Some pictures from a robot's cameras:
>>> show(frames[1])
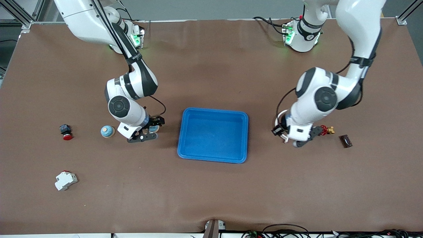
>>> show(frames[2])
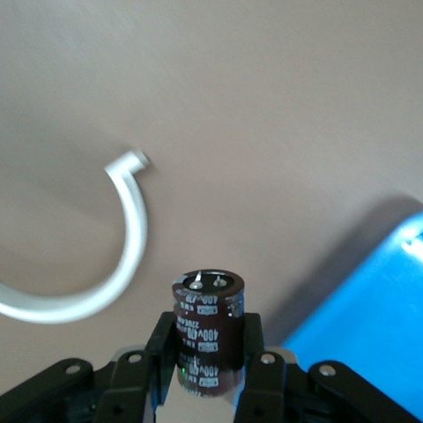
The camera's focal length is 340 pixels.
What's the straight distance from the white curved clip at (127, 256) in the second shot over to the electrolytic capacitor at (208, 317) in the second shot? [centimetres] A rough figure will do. 16 cm
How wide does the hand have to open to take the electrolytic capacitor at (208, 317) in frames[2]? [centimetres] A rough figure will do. 3 cm
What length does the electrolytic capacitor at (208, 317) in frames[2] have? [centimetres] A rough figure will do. 5 cm
